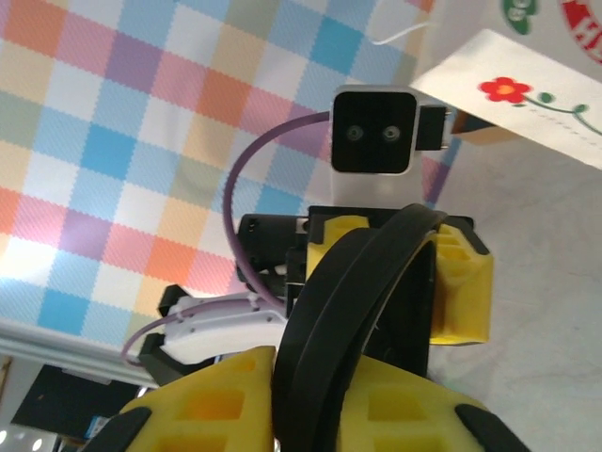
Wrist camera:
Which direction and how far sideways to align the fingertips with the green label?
Right: 14.9 centimeters.

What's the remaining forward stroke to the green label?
22.2 centimeters.

